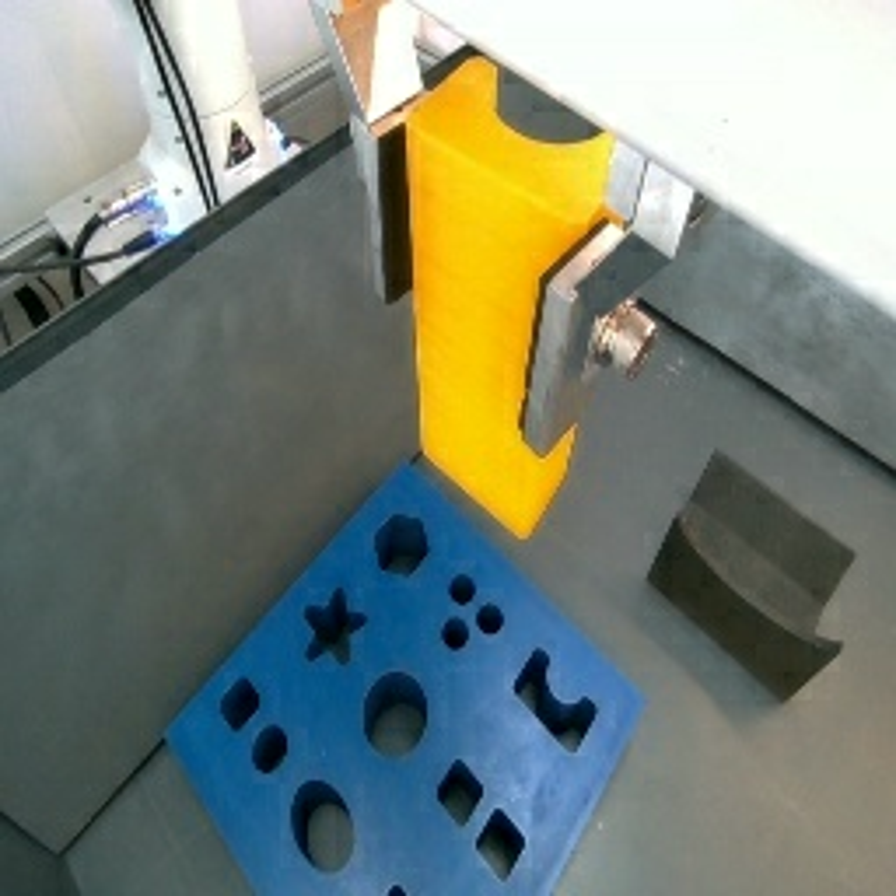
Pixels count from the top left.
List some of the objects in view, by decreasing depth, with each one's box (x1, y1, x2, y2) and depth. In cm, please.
1. black curved block: [648, 455, 854, 700], 46.2 cm
2. blue board with holes: [168, 466, 640, 896], 40.9 cm

